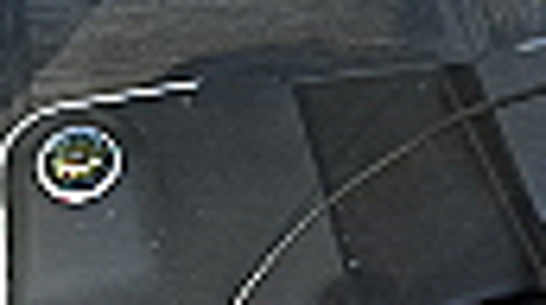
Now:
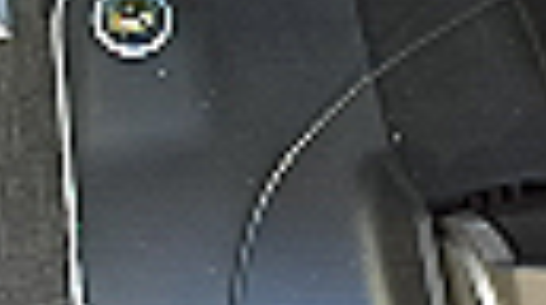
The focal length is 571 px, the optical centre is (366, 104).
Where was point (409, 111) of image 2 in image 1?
[365, 236]
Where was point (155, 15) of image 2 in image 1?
[104, 157]
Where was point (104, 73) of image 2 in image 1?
[47, 220]
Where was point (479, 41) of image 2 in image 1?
[428, 158]
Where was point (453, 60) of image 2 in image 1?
[404, 179]
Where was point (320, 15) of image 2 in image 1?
[271, 145]
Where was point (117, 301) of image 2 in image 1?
out of view
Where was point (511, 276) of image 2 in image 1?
out of view
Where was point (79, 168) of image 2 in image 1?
out of view
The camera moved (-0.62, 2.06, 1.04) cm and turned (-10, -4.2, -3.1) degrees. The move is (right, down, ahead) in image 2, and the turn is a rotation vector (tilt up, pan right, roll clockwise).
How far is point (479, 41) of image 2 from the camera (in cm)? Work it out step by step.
In image 1: (428, 158)
Lens distortion: small
With the camera's turn undone = (428, 158) rotated by (10, 4.2, 3.1) degrees = (470, 63)
Shift in y = 63 − 41 = 22 px
Pixels from centre = 63 − 104 = -41 px
Depth = (focal length × move down − pixels from centre × move ahead) / shift = (571 × 2.06 − (-41) × 1.04) / 22 = (1176.26 − (-42.64)) / 22 = 1218.9 / 22 = 55.4 cm
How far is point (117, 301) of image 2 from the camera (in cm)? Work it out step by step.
In image 1: out of view, so can't triangulate
Depth by eye ≈ 36.6 cm
